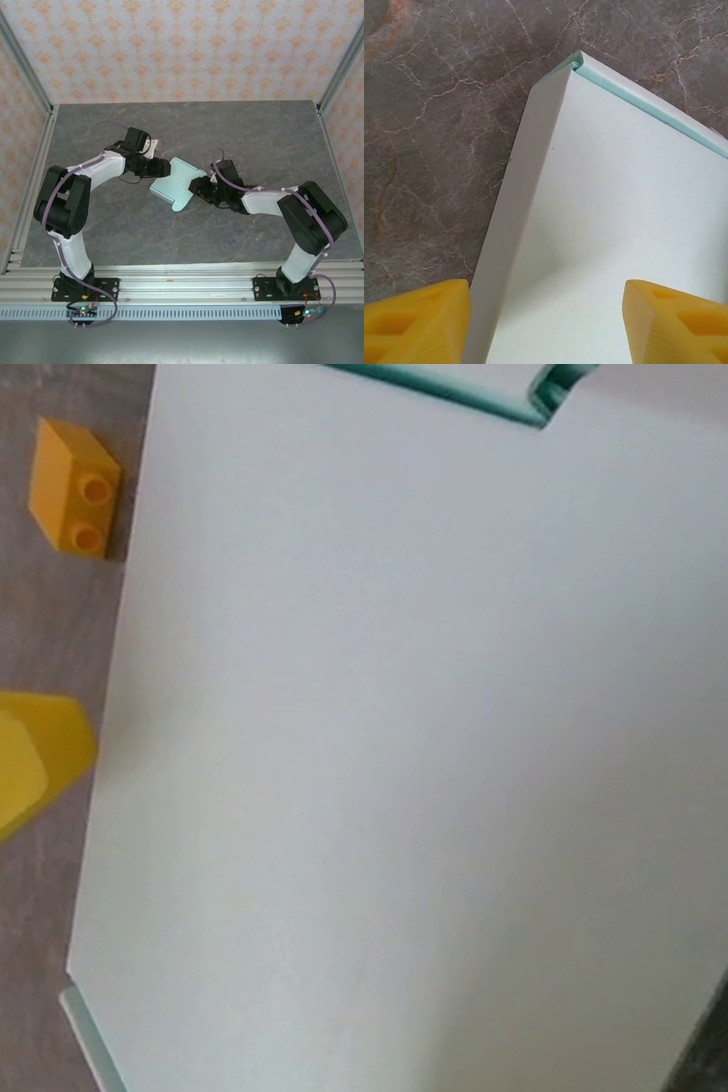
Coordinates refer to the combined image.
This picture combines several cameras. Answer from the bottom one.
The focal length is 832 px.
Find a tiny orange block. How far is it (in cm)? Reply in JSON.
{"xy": [75, 486], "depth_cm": 26.0}
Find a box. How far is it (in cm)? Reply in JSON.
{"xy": [488, 772], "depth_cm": 9.4}
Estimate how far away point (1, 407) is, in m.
0.367
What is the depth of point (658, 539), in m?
0.076
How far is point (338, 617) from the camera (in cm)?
11.3
